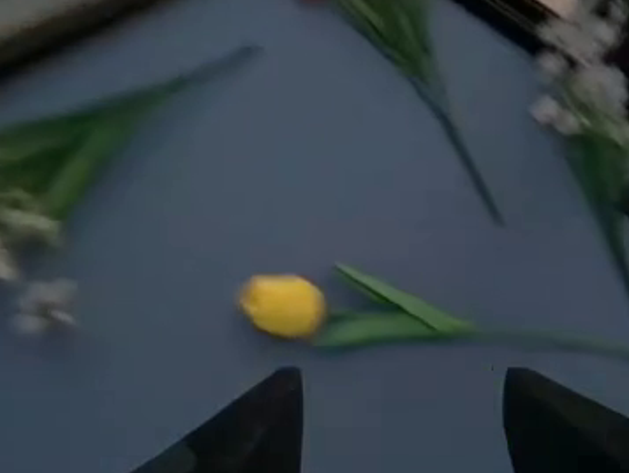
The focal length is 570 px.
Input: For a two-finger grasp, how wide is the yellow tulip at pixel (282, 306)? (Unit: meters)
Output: 0.050 m
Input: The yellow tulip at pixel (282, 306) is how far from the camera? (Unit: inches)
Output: 12.8 in
